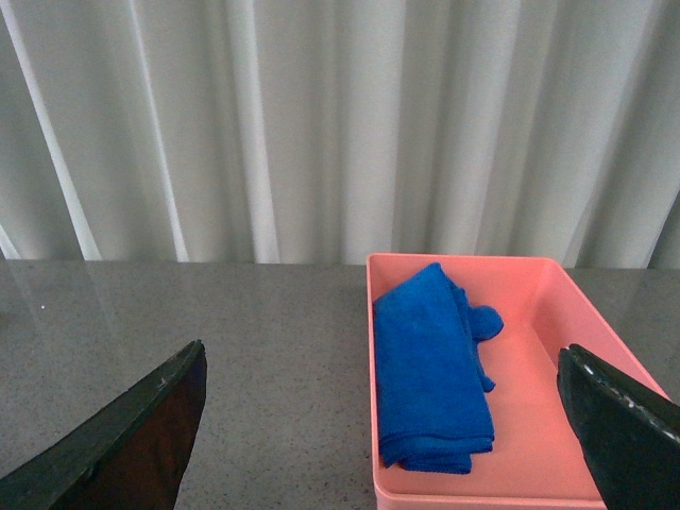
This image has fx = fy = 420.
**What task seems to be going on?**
The gripper seems to be putting a cloth into a bin or taking it out.

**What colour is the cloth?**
Blue

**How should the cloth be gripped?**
Pinch a raised fold

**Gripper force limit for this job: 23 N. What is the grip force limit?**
The grip force limit is 23 N.

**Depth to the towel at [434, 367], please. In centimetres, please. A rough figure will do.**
about 42 centimetres

